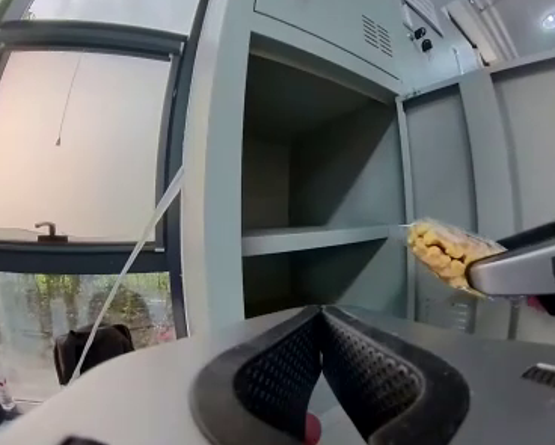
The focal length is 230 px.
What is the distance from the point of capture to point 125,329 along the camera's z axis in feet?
2.289

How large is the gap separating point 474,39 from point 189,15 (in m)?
5.890

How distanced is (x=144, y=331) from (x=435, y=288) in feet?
3.191

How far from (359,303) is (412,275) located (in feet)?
0.498

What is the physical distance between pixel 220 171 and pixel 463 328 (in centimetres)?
36.2

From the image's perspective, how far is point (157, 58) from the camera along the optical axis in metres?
0.741

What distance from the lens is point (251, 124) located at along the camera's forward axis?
1.599 ft

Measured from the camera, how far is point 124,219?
0.743m

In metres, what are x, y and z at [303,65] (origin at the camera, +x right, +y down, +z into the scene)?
(0.026, -0.185, 0.231)

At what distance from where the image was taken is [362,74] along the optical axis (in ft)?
0.820

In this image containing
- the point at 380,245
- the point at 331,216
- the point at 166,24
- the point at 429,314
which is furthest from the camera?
the point at 166,24

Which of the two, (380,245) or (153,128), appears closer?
(380,245)

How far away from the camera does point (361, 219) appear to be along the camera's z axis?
0.405 meters

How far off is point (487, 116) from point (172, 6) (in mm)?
1254

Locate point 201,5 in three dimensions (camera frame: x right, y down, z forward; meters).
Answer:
(-0.390, -0.961, 0.763)

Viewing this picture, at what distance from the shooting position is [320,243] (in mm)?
286

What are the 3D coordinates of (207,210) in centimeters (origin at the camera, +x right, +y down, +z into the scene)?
(-5.4, -0.9, 17.6)

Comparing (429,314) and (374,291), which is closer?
(429,314)

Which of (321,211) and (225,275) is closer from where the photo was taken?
(225,275)

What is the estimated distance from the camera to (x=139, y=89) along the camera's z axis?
730 millimetres

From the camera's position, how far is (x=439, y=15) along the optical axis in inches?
16.10

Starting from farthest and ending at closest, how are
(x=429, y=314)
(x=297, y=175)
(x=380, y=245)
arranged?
(x=297, y=175) > (x=380, y=245) > (x=429, y=314)

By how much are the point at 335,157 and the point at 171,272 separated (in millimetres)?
642
